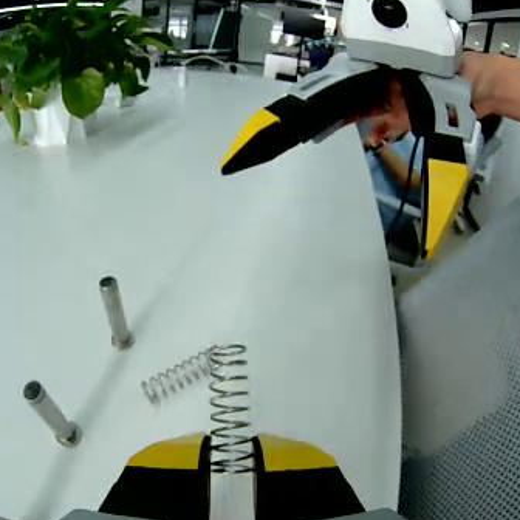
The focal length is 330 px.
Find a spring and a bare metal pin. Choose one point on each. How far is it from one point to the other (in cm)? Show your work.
Spring: at (195, 367), depth: about 22.0 cm
Bare metal pin: at (123, 339), depth: about 22.3 cm
Offset in the image plane: about 5.5 cm
Depth offset = 22.3 - 22.0 = 0.3 cm
Total distance = sqrt(offset in the image plane^2 + depth offset^2) = sqrt(5.5^2 + 0.3^2) = 5.5 cm
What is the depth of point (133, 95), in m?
0.531
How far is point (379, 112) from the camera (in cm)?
19.3
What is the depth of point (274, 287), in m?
0.285
